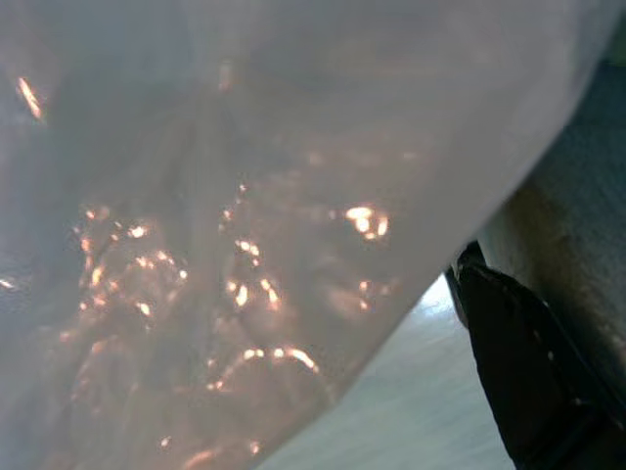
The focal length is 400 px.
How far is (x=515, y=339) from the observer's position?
0.079 m

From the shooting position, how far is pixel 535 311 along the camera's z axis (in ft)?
0.256

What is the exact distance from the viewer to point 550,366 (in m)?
0.070
